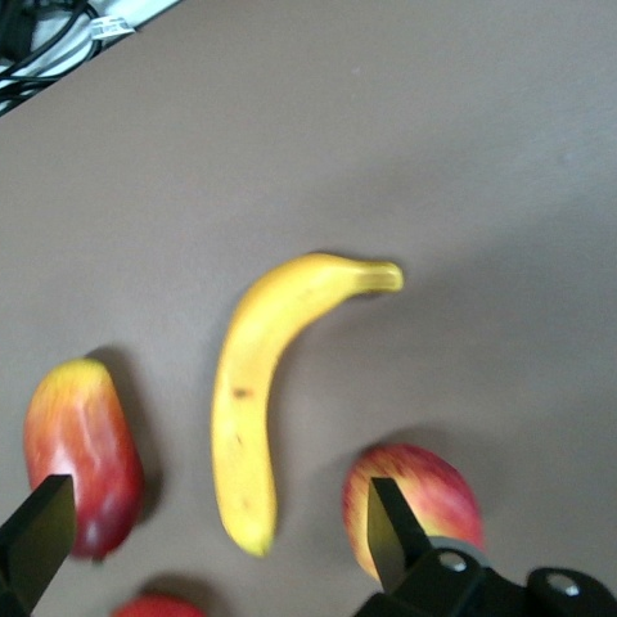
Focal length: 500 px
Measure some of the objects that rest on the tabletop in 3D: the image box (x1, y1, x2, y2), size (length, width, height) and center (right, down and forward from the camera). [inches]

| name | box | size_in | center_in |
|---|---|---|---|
| yellow banana | [211, 253, 402, 557] | [7.1, 2.9, 1.5] | [-0.8, 1.8, 11.4] |

